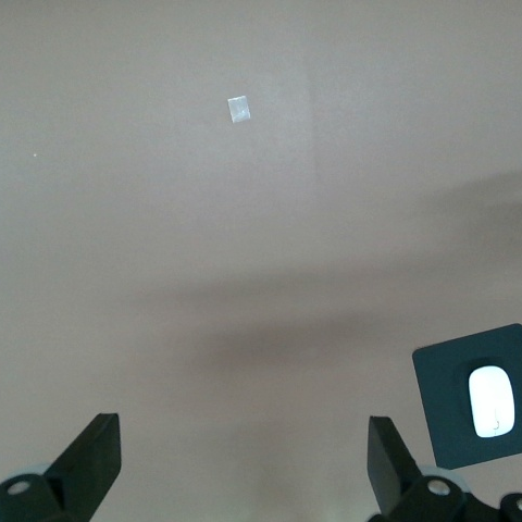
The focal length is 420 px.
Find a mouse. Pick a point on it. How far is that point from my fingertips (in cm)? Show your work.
Where the fingertips would meet: pixel (245, 425), depth ≈ 16.4 cm
Mouse: pixel (492, 399), depth ≈ 60.3 cm
Forward = object depth − fingertip depth = 60.3 − 16.4 = 43.9 cm
Right of the fingertips ≈ 32.7 cm
Down from the fingertips ≈ 13.1 cm
Total distance = √(forward² + right² + down²) = √(43.9² + 32.7² + 13.1²) = 56.3 cm
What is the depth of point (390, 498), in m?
0.121
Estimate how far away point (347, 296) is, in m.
0.591
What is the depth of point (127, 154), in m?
0.559
